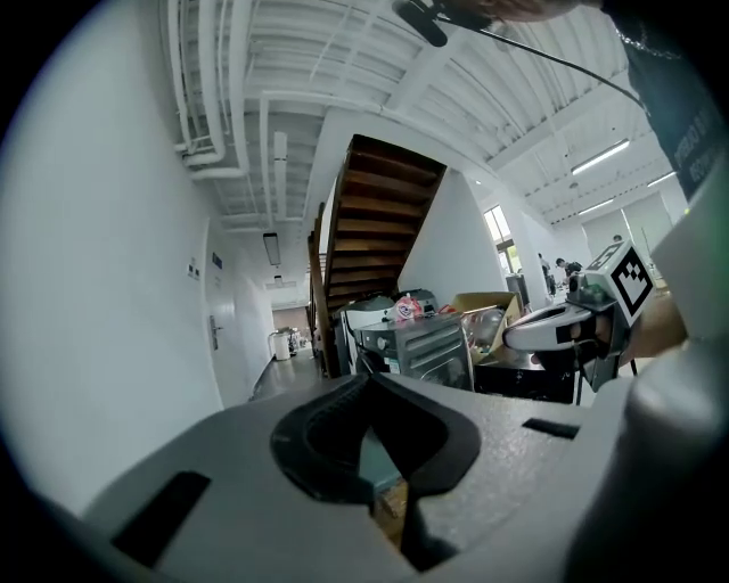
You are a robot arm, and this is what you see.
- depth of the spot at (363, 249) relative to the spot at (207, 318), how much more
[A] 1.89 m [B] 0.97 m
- B
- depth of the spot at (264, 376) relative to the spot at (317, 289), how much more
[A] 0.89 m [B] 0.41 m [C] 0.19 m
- B
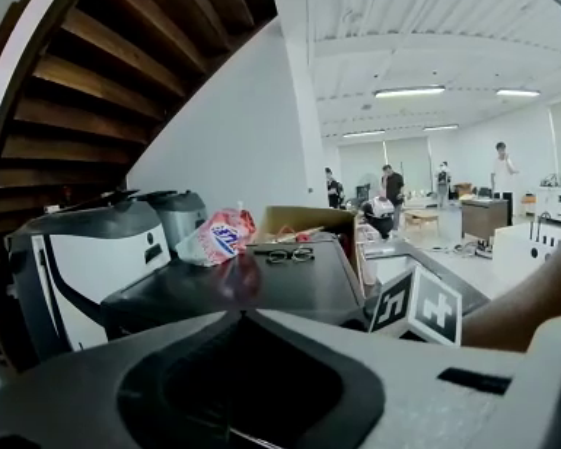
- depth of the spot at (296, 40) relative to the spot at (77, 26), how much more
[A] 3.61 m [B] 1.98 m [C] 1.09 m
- C
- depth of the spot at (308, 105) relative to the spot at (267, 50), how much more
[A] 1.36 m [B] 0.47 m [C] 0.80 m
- B
